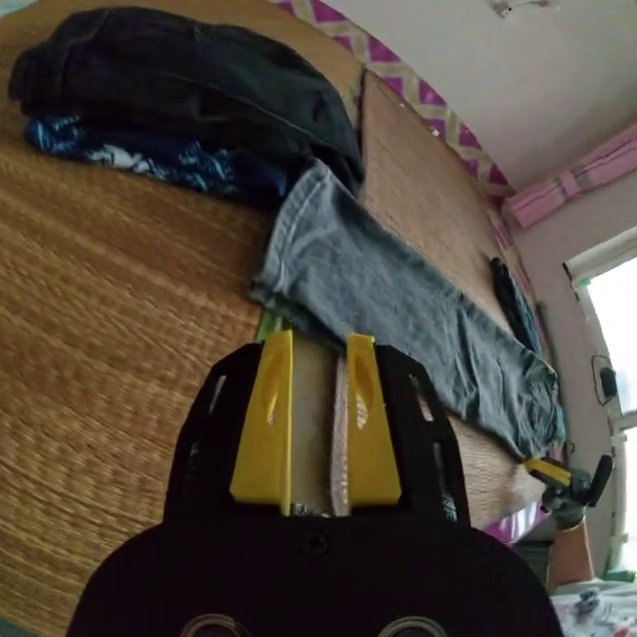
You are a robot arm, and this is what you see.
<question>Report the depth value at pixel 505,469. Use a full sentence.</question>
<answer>The distance between the lens and pixel 505,469 is 497 mm.</answer>
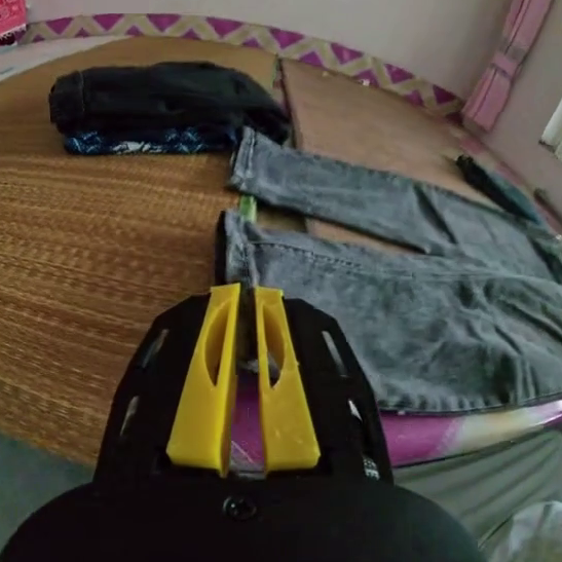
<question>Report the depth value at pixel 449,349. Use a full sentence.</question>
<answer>The distance between the lens and pixel 449,349 is 317 mm.</answer>
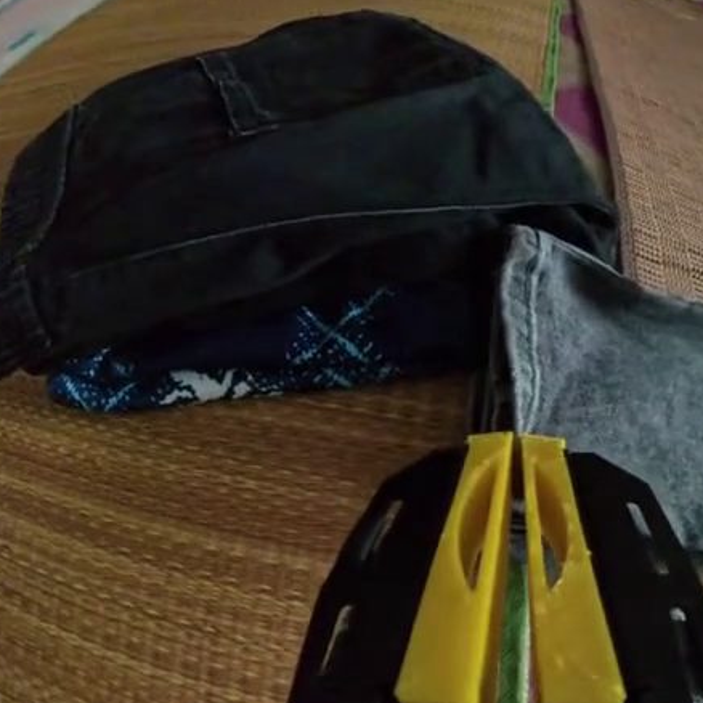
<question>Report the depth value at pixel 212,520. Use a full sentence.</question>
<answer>The distance between the lens and pixel 212,520 is 249 mm.</answer>
